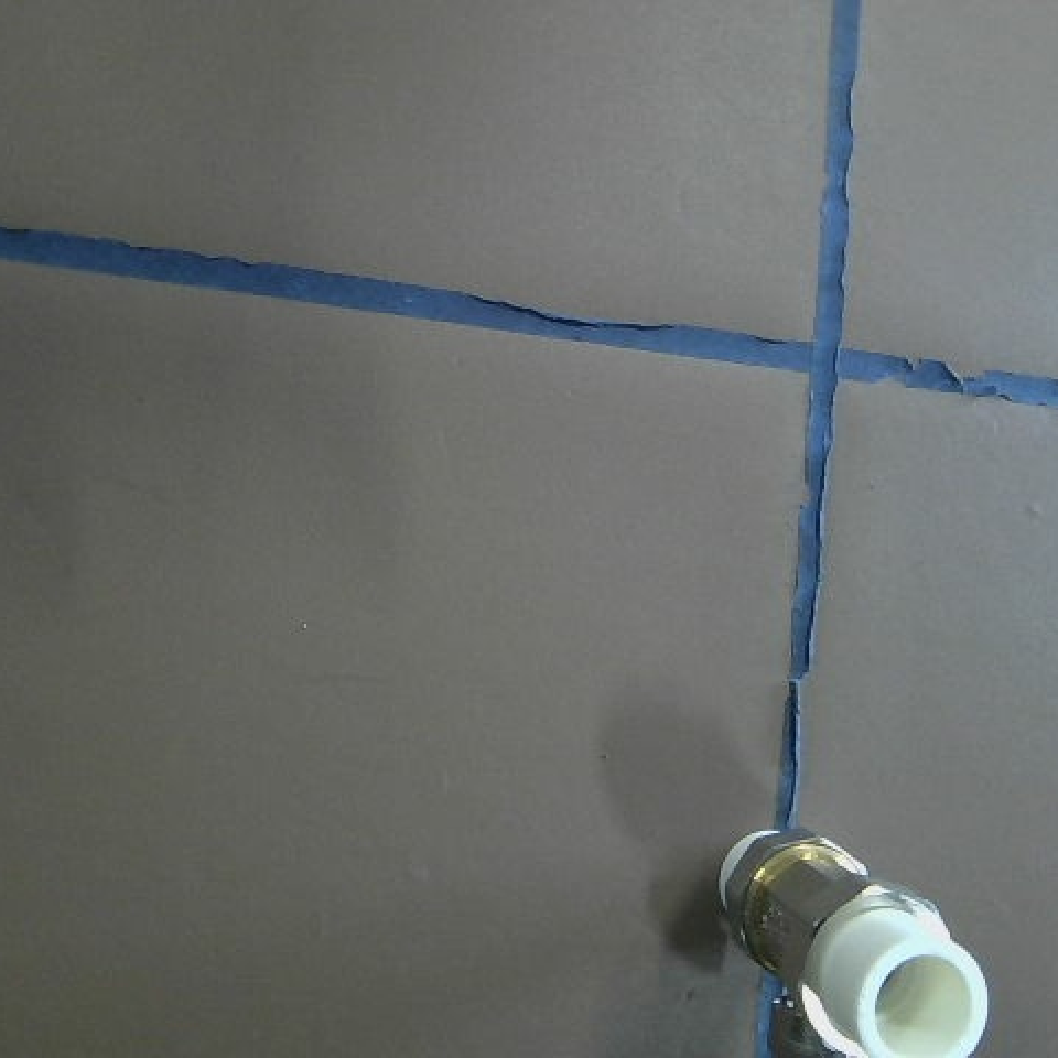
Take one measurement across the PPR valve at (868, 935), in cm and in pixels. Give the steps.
Real span ≈ 3.9 cm
Opposite edges: (795, 998), (916, 895)
Span in pixels = √((916 − 795)² + (998 − 895)²) = 159 px
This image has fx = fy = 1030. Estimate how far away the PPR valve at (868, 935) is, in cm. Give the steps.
Distance = focal length × real span / span in pixels = 1030 × 3.9 / 159 = 25.3 cm
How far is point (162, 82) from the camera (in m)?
0.30
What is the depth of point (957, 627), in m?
0.34
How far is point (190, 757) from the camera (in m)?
0.29
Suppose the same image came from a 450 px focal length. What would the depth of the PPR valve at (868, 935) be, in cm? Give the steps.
Distance = focal length × real span / span in pixels = 450 × 3.9 / 159 = 11.0 cm
